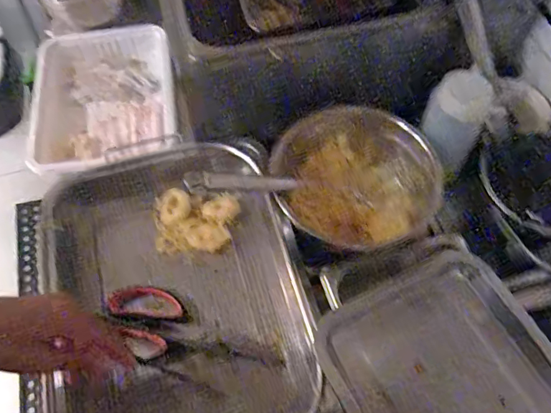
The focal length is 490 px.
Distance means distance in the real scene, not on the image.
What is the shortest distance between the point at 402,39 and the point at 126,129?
397 millimetres

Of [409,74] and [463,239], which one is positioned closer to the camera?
[463,239]

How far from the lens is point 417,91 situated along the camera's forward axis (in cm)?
64.6

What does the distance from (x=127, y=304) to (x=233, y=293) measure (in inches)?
5.10

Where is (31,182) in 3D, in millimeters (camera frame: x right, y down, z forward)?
(-874, -86, 1749)

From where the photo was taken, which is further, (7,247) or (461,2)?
(7,247)

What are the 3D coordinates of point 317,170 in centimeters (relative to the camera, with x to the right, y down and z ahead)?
(5.6, -4.9, 65.1)

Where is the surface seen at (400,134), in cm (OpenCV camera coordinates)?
(16.6, -9.6, 64.7)

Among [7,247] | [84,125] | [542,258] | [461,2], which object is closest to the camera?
[542,258]

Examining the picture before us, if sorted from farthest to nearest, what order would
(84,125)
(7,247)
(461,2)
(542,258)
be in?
(7,247)
(84,125)
(461,2)
(542,258)

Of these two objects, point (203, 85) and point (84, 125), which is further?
point (84, 125)

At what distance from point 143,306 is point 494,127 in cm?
45.9

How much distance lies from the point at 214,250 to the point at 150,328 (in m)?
0.122

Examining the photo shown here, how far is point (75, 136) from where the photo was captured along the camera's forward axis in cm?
72.2

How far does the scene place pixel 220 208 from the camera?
2.091 ft

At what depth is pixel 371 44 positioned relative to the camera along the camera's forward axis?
62.1cm

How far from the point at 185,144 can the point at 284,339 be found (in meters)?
0.280

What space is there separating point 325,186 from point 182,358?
0.882 ft

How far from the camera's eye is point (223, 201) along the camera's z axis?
64.1 centimetres

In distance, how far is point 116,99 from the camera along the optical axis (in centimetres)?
77.7

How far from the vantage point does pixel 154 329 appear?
58.0 centimetres

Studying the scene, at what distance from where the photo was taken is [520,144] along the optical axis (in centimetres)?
54.7

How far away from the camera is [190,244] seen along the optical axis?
0.630 m
